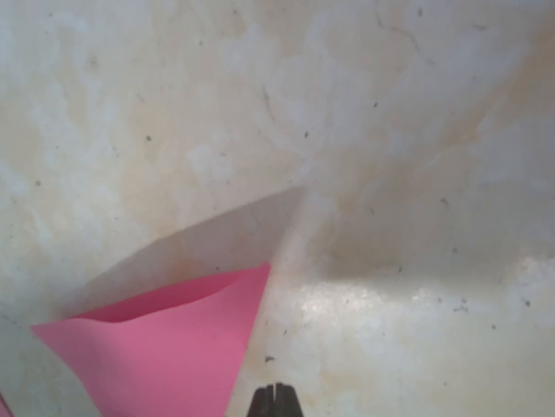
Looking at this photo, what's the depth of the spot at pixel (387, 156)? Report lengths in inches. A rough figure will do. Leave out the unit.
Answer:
4
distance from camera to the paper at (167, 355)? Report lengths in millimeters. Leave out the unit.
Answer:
161
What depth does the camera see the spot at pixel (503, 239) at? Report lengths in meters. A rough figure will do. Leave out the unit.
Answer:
0.10
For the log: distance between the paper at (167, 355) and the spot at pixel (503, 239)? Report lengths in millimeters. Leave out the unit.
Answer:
156
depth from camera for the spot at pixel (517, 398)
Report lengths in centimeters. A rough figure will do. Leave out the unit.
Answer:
11
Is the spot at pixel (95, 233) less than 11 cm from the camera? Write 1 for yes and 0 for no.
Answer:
0
